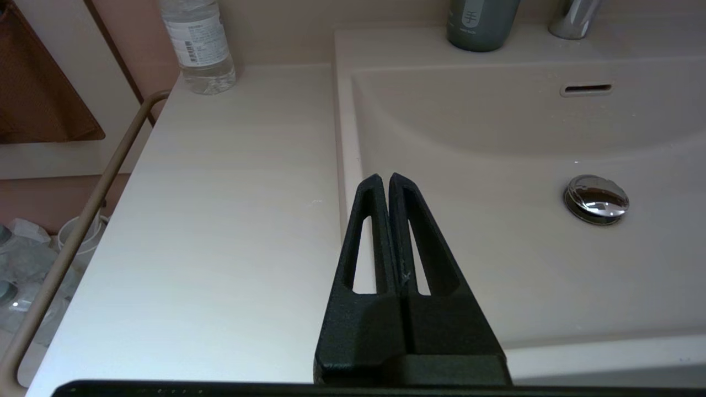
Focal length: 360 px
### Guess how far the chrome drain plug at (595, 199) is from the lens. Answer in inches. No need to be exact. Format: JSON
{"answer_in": 16}

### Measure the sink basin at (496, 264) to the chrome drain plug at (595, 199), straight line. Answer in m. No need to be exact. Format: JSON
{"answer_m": 0.16}

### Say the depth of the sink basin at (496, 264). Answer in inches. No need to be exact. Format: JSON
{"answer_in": 15}

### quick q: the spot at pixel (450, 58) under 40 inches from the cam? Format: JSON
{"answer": true}

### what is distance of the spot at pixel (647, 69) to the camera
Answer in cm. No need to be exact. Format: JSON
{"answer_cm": 42}

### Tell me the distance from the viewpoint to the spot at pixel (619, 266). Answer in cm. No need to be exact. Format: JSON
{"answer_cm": 38}

